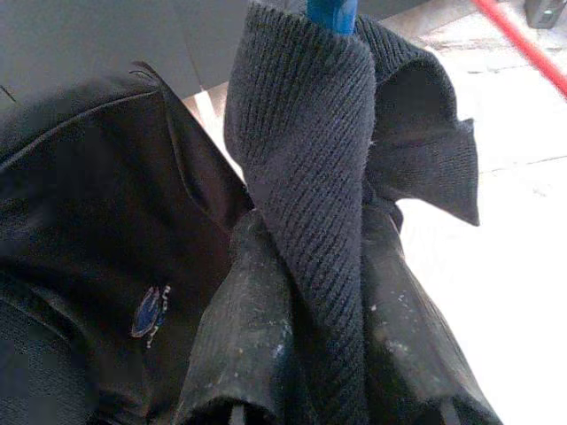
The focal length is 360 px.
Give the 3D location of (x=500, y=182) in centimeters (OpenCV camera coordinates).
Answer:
(55.2, -8.3, 89.4)

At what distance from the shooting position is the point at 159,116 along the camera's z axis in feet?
0.646

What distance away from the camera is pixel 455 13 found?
126.2 cm

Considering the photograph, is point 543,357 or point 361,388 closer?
point 361,388

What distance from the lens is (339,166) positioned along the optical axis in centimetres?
6.1

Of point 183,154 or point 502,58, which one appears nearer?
point 183,154

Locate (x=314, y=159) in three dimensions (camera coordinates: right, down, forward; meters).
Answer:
(0.005, -0.010, 0.061)

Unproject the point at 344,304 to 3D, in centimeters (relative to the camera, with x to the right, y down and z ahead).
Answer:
(1.0, 1.5, 5.8)

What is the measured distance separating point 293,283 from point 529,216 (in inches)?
38.43

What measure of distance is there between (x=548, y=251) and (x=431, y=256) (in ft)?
0.863

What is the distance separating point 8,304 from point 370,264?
157mm

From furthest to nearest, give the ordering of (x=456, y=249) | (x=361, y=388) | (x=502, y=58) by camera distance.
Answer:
1. (x=502, y=58)
2. (x=456, y=249)
3. (x=361, y=388)

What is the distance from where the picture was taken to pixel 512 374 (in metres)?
0.677

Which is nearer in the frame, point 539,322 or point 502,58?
point 539,322

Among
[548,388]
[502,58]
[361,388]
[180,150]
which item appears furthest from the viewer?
[502,58]

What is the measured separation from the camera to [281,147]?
0.065 metres

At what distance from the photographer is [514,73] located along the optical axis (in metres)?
1.087

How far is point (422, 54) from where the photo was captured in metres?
0.080

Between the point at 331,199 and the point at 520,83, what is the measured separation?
4.244 feet

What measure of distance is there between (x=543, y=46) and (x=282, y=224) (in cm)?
147.9

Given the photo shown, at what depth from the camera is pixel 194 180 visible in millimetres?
241

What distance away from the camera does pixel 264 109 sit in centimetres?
6.6

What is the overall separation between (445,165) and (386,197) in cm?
1.9
